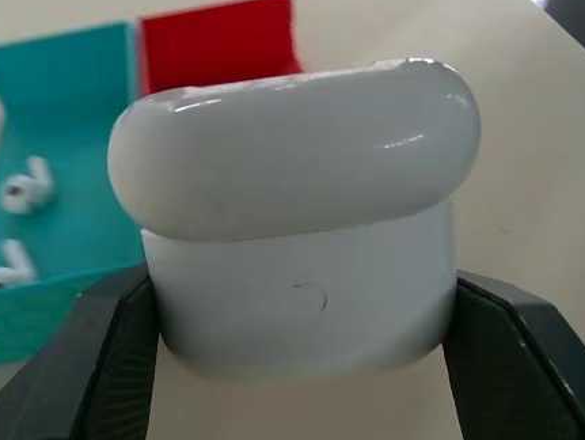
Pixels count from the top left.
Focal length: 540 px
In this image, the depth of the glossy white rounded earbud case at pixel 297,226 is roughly 7.8 cm.
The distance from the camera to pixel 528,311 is 7.5 cm.
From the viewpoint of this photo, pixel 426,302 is 8.6 cm away.
